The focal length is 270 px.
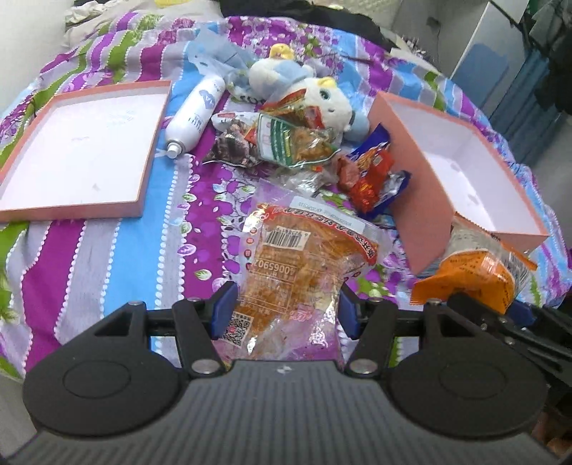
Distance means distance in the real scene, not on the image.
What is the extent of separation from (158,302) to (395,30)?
2.323 m

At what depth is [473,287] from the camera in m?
0.147

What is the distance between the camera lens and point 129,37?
535mm

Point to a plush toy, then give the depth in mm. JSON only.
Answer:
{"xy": [321, 96], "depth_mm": 429}

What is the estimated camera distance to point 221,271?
297 mm

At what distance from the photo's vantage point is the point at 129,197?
32.6 centimetres

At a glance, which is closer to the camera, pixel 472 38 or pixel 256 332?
pixel 256 332

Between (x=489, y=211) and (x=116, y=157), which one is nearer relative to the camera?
(x=116, y=157)

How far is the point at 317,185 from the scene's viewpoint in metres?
0.396

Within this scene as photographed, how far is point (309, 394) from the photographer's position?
0.050 meters

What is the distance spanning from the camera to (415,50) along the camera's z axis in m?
1.661

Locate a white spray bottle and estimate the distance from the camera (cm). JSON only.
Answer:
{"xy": [197, 114], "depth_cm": 39.7}

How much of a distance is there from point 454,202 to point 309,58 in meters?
0.478

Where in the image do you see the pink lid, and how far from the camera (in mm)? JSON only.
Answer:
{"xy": [82, 150], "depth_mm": 356}

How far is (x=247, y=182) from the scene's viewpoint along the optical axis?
0.379 m

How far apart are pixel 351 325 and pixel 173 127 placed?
38.5cm

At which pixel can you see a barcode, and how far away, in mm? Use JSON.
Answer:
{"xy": [286, 238], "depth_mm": 161}

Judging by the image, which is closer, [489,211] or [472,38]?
[489,211]

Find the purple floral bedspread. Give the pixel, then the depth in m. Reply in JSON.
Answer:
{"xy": [107, 257], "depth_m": 0.269}

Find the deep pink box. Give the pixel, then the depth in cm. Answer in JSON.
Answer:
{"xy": [421, 200], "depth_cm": 34.3}

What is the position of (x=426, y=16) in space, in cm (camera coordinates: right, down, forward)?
(115.1, -171.2, 145.9)

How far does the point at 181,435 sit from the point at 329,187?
41.3 centimetres

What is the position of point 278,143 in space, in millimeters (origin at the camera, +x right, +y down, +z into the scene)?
(-12, -126, 407)
